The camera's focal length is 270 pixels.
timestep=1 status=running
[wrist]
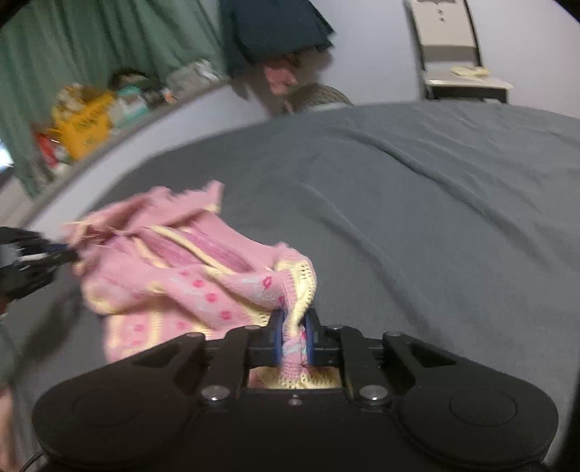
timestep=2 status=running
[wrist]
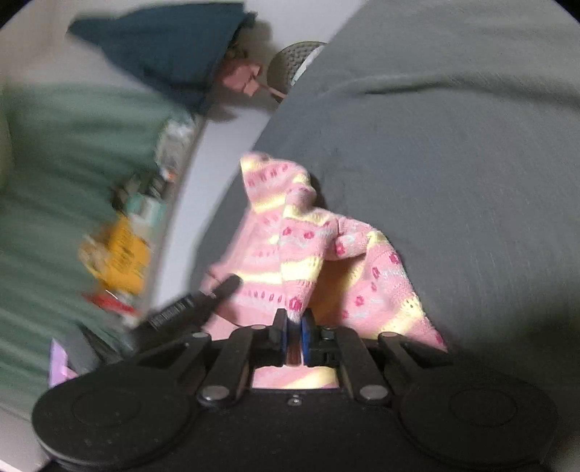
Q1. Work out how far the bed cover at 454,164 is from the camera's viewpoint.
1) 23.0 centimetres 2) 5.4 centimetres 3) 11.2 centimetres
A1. 3) 11.2 centimetres

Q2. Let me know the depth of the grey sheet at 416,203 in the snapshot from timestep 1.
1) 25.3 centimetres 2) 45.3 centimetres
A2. 1) 25.3 centimetres

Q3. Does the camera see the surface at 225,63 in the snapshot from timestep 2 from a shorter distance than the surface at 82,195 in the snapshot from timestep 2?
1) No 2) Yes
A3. 2) Yes

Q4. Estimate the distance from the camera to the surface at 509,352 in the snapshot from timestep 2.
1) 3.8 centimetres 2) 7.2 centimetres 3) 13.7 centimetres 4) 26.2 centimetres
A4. 2) 7.2 centimetres

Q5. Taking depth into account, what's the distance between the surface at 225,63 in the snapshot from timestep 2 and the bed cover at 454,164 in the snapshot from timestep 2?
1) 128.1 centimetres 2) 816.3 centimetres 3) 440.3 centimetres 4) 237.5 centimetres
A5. 1) 128.1 centimetres

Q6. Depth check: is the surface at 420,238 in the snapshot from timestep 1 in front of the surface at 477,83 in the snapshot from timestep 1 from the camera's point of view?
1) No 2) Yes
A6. 2) Yes

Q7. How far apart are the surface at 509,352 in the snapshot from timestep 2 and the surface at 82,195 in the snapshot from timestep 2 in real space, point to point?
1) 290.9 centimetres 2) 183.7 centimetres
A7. 2) 183.7 centimetres

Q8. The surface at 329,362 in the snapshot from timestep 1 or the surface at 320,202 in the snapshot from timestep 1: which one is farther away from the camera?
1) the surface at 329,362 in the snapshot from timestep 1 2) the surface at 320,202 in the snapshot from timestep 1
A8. 2) the surface at 320,202 in the snapshot from timestep 1

